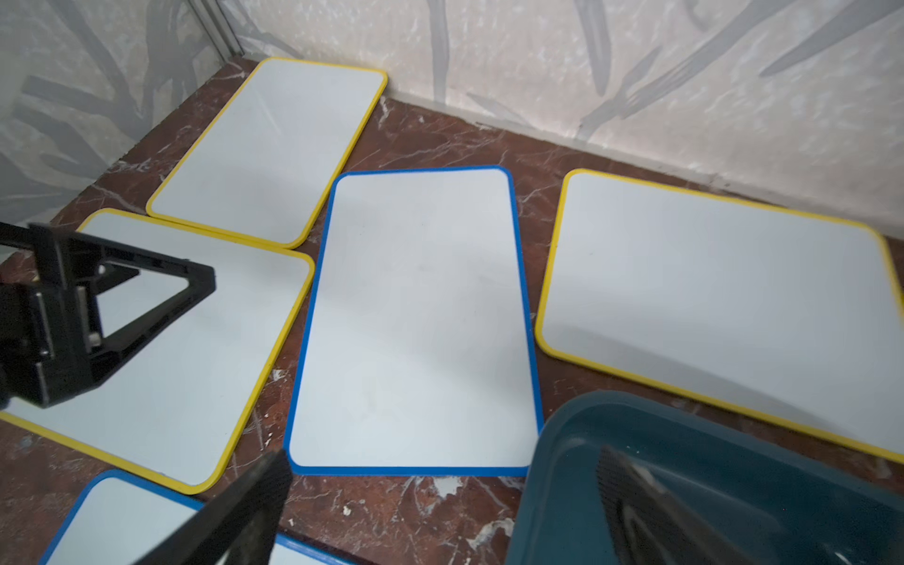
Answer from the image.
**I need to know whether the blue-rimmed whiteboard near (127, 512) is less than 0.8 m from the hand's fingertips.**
Yes

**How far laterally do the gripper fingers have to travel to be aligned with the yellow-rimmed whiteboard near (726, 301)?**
Right by 26.1 cm

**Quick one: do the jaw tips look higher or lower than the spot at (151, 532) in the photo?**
Higher

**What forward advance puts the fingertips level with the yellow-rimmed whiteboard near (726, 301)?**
19.5 cm

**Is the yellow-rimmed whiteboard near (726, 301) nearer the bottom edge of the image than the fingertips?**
No

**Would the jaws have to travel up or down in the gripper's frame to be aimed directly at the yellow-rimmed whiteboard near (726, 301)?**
Down

